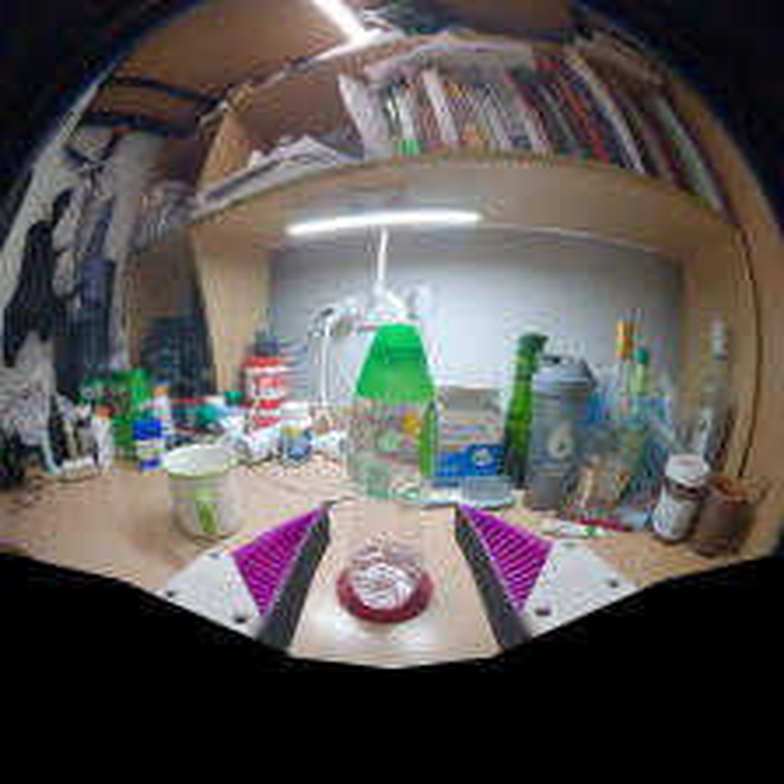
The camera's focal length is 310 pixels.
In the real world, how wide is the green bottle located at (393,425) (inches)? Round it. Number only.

2

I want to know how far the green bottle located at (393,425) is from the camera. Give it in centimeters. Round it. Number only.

18

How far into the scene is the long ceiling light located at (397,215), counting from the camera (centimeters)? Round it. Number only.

39

